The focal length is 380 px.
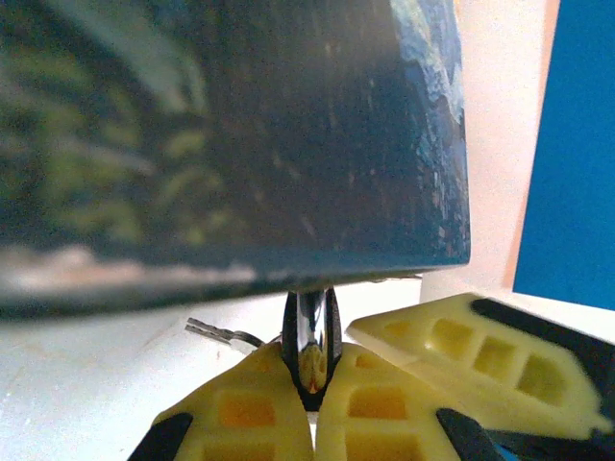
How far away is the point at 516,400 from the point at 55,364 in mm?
124

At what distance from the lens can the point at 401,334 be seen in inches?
4.18

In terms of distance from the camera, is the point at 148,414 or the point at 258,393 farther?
the point at 148,414

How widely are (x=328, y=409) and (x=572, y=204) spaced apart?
589 millimetres

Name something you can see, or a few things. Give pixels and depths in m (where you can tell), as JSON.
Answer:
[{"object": "blue tin", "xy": [231, 134]}, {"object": "key", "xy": [208, 330], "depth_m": 0.164}, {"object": "padlock", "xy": [311, 338], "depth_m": 0.080}]

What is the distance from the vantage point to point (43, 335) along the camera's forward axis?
10.4 centimetres

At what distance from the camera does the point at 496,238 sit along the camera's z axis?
576 mm

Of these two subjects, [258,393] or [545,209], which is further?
[545,209]

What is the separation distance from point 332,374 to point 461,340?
45 millimetres

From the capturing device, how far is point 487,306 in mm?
105

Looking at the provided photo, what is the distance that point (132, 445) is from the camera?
0.14 m

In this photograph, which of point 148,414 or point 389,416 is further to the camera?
point 148,414

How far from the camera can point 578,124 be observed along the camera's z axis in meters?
0.50

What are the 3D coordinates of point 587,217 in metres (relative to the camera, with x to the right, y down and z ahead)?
(0.385, -0.017, 0.516)

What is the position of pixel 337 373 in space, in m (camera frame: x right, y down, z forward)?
(0.006, 0.029, 0.078)

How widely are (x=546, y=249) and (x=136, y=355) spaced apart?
0.58 m

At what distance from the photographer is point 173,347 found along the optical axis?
0.15 meters

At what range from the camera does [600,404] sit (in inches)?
3.36
